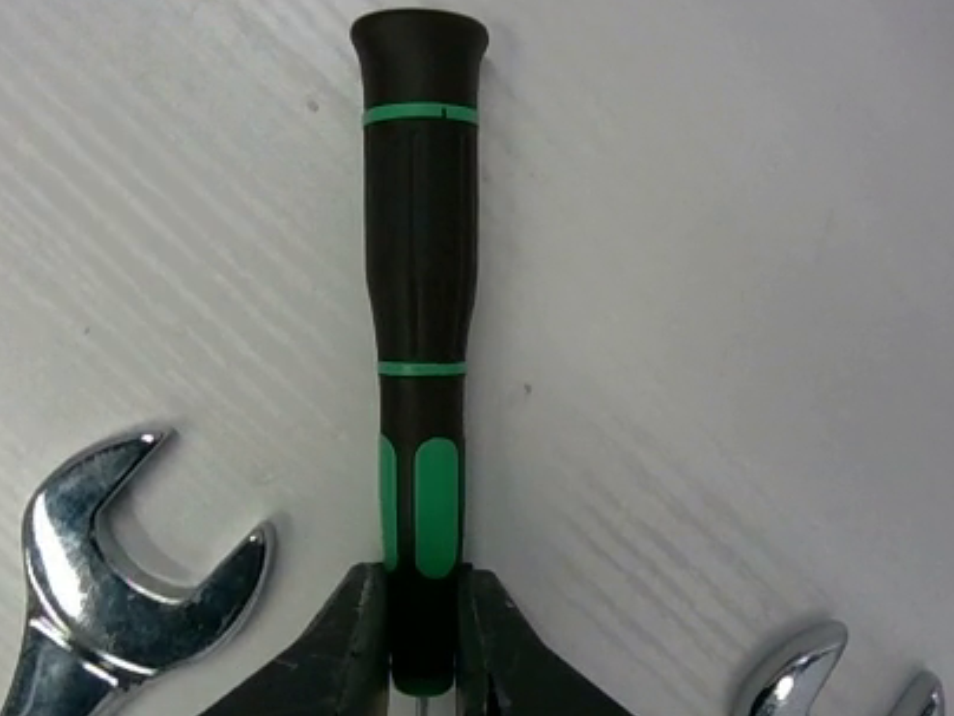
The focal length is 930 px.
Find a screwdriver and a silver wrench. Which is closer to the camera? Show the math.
Screwdriver: pixel (421, 57), depth: about 12.3 cm
Silver wrench: pixel (107, 625), depth: about 14.9 cm
Compare the depths: 12.3 < 14.9
Answer: screwdriver
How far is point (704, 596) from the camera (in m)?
0.150
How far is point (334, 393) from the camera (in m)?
0.145
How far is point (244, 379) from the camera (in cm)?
14.5
